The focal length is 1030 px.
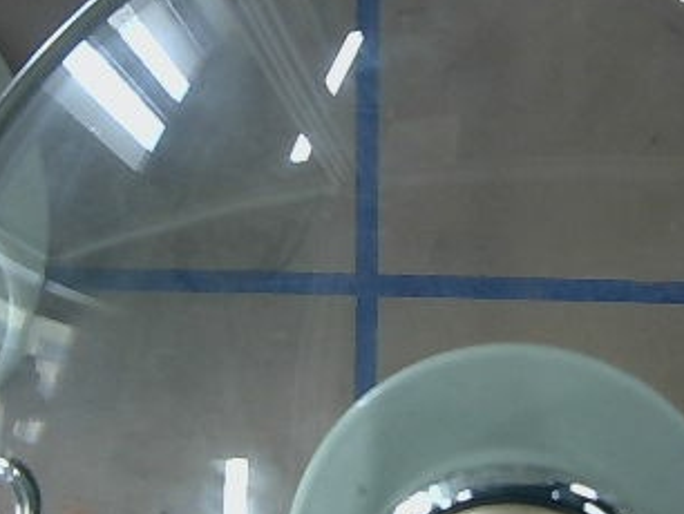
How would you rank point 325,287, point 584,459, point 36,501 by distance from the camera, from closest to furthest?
point 584,459 < point 36,501 < point 325,287

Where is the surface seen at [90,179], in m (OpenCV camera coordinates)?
(-0.053, -0.016, 0.223)

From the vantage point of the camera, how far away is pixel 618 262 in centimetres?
42.6

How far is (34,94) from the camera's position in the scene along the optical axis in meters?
0.207

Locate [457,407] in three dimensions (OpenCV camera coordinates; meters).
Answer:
(0.017, 0.022, 0.153)

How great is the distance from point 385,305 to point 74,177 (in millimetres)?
234

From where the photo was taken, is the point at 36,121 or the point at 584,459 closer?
the point at 584,459

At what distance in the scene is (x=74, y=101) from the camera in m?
0.211

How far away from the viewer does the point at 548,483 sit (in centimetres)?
13.3

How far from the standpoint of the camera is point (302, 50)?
8.60 inches

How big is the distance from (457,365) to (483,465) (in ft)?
0.050

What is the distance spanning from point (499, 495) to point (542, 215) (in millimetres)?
302

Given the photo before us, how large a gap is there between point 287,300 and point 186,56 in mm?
185

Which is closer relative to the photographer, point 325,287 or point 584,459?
point 584,459

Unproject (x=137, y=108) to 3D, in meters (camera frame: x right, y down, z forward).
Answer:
(-0.042, -0.031, 0.217)

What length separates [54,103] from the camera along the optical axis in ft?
0.688

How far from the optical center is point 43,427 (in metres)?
0.231

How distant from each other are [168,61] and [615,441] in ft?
0.390

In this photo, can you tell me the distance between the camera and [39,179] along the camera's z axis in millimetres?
217

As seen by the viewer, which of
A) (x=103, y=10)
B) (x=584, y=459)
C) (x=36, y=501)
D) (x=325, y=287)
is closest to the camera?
(x=584, y=459)

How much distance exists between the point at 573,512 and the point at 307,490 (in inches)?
1.83

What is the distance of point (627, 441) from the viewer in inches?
5.80

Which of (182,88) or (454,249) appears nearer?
(182,88)
